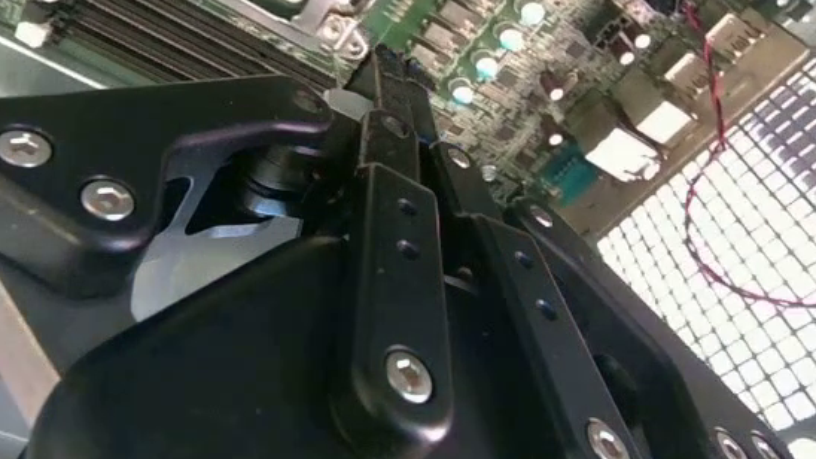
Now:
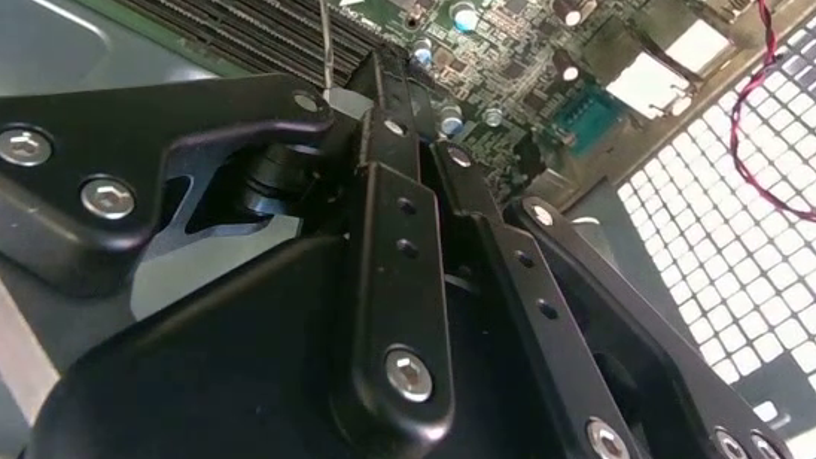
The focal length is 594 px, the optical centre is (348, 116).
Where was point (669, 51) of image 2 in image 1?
[639, 125]
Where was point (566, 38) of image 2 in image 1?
[552, 107]
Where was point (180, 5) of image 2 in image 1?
hidden
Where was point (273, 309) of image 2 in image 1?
on the gripper
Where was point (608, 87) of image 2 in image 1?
[587, 155]
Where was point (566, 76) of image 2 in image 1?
[552, 142]
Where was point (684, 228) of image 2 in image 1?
[651, 283]
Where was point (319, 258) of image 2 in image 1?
on the gripper
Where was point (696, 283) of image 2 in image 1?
hidden
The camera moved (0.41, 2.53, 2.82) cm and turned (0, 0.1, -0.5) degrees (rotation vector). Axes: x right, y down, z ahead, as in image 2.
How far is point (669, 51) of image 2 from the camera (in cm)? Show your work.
In image 1: (639, 125)
Lens distortion: small
Corrected for the turn = (639, 125) rotated by (0, -0.1, 0.5) degrees = (638, 128)
Shift in y = 128 - 51 = 77 px
Pixels from centre = 128 - 116 = 12 px
Depth = (focal length * move down - pixels from centre * move ahead) / shift = (594 * 2.53 - 12 * 2.82) / 77 = (1502.82 - 33.84) / 77 = 1468.98 / 77 = 19.1 cm
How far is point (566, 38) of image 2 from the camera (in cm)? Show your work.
In image 1: (552, 107)
Lens distortion: small
Corrected for the turn = (552, 107) rotated by (0, -0.1, 0.5) degrees = (551, 109)
Shift in y = 109 - 38 = 71 px
Pixels from centre = 109 - 116 = -7 px
Depth = (focal length * move down - pixels from centre * move ahead) / shift = (594 * 2.53 - (-7) * 2.82) / 71 = (1502.82 - (-19.74)) / 71 = 1522.56 / 71 = 21.4 cm
